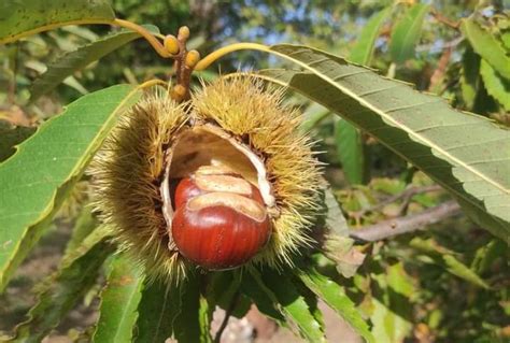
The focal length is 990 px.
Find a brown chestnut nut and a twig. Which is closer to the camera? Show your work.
Brown chestnut nut: at (221, 229), depth ≈ 28.8 cm
Twig: at (406, 223), depth ≈ 41.5 cm
Depths: 28.8 < 41.5
Closer to the camera: brown chestnut nut
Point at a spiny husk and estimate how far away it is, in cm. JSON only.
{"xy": [146, 168], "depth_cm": 30.4}
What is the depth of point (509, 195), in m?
0.301
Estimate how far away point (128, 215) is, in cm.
30.6
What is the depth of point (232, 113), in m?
0.307
